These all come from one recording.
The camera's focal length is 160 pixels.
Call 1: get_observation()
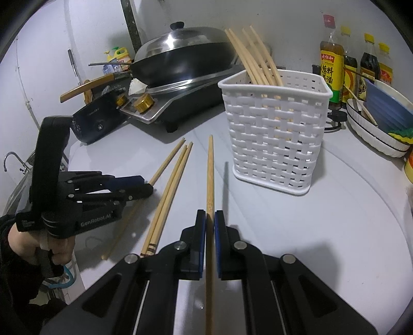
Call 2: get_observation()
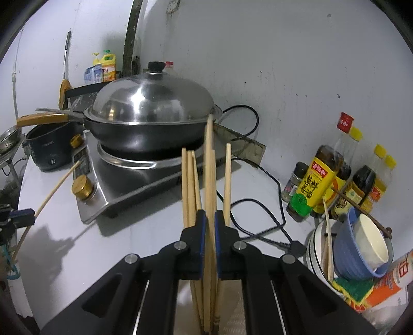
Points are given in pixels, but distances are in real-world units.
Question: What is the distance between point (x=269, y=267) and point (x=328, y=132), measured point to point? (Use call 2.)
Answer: The straight-line distance between point (x=269, y=267) and point (x=328, y=132) is 398 mm.

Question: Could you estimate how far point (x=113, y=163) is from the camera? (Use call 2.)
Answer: Point (x=113, y=163) lies at roughly 266 mm from the camera.

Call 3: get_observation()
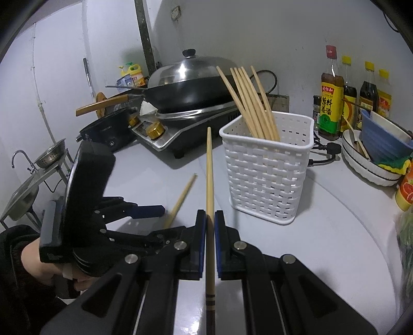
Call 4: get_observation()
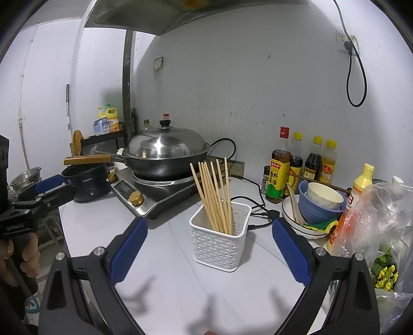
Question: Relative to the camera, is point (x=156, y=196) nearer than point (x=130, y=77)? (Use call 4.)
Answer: Yes.

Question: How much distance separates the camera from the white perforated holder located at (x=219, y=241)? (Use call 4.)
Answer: The camera sees the white perforated holder located at (x=219, y=241) at a depth of 254 mm.

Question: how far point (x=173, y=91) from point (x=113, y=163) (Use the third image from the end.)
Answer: The distance from point (x=173, y=91) to point (x=113, y=163) is 177 mm.

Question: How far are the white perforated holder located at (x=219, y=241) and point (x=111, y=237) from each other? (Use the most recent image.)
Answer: Point (x=111, y=237) lies at a distance from the white perforated holder located at (x=219, y=241) of about 315 mm.

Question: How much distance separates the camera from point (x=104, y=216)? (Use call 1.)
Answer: The distance from the camera to point (x=104, y=216) is 118 mm.

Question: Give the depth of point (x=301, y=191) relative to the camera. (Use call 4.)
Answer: Measured from the camera, point (x=301, y=191) is 363 mm away.

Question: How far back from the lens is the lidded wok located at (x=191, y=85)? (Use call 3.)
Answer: The lidded wok located at (x=191, y=85) appears at a camera distance of 318 mm.

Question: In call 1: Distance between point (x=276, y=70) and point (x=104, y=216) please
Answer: Point (x=276, y=70) and point (x=104, y=216) sit about 247 mm from each other.

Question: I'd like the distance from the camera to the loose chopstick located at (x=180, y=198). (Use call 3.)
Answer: The camera's distance to the loose chopstick located at (x=180, y=198) comes out to 260 mm.

